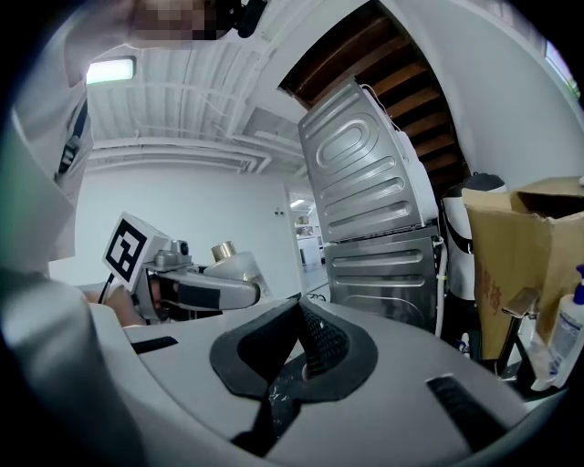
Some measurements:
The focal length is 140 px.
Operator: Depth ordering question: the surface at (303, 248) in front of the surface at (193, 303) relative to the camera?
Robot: no
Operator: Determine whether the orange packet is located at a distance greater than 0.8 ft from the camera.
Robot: no orange packet in this image
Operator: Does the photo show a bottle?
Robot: yes
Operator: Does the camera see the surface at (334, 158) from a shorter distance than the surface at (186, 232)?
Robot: yes
